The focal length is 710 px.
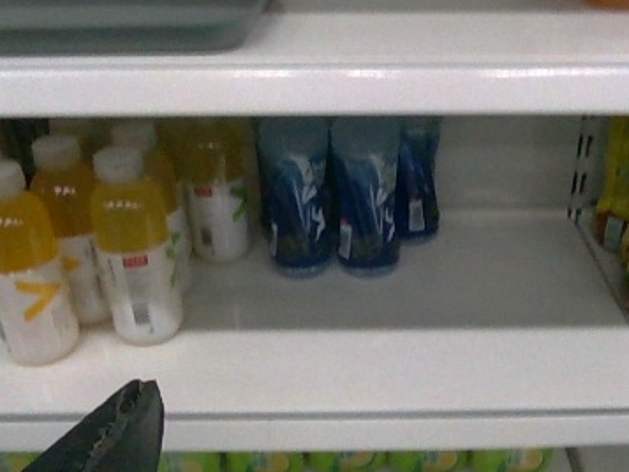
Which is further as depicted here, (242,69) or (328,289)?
(328,289)

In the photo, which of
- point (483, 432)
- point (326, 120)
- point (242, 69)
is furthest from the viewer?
point (326, 120)

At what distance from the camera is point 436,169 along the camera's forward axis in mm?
836

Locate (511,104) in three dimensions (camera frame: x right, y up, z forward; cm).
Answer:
(12.5, 8.4, 43.6)

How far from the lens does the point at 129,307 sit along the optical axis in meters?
0.648

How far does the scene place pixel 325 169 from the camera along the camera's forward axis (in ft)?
2.343

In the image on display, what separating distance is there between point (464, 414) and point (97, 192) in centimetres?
36.3

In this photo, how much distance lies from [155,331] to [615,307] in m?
0.450

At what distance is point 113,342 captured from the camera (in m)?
0.680

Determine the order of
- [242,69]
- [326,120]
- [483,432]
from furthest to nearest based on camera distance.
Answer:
1. [326,120]
2. [483,432]
3. [242,69]

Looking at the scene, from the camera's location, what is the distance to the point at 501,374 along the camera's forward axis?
61.4 cm

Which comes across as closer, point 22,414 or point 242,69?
point 242,69

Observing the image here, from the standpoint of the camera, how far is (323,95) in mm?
441

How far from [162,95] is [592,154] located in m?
0.560

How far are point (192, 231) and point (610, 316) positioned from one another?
44.6 centimetres

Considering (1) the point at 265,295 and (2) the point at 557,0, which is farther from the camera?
(1) the point at 265,295

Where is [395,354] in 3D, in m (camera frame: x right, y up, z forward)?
(0.075, -0.109, 0.647)

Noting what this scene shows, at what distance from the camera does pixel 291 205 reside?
72.5cm

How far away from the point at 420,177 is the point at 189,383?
32.7cm

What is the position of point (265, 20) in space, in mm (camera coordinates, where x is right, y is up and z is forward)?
(-37, 165, 543)

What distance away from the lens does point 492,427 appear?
57.5 centimetres

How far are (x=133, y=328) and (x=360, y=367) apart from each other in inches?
8.28

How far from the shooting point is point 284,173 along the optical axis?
709 mm
